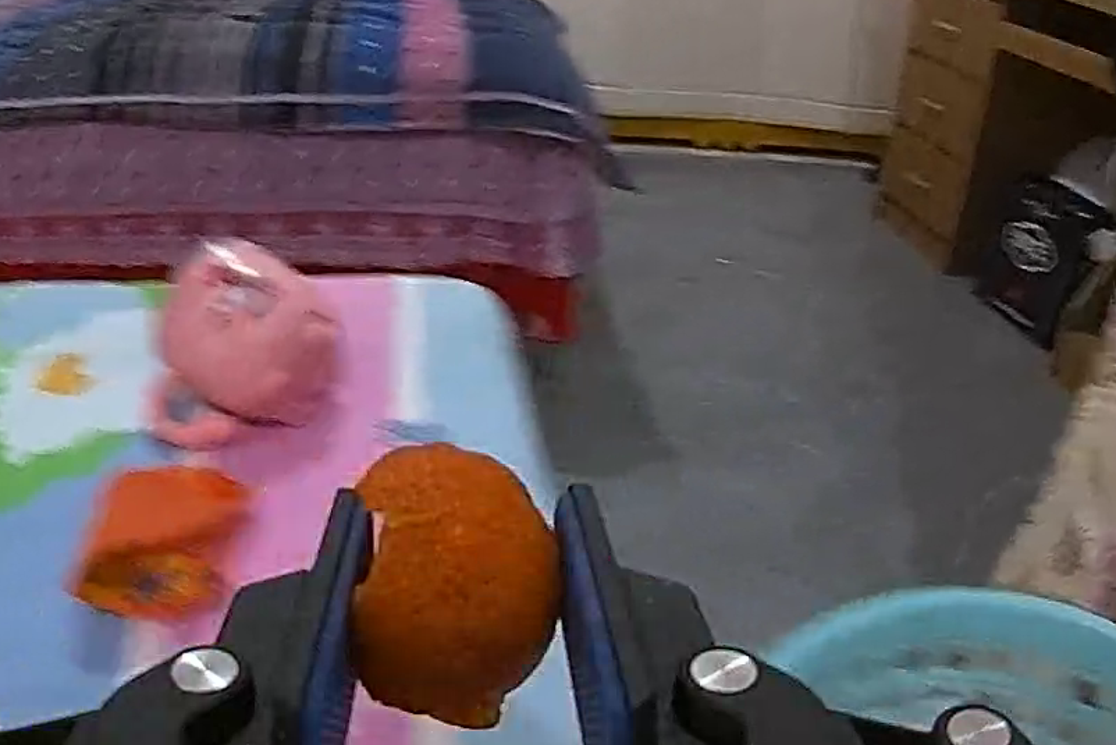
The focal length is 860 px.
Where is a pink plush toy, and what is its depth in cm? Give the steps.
Location: (255, 347)
Endpoints: (244, 429), (250, 244)
Span in the image = √((250 - 244)² + (429 - 244)²) = 185 px
Real span ≈ 9.0 cm
Depth = focal length × real span / span in the image = 860 × 9.0 / 185 = 41.8 cm
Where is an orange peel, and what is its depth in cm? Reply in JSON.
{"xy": [451, 603], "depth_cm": 10.7}
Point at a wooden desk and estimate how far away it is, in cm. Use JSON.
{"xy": [997, 67], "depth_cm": 159.7}
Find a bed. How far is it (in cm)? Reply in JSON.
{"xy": [93, 124], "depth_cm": 109.9}
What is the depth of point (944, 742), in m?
0.060
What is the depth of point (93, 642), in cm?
28.3
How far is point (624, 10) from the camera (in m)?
2.429
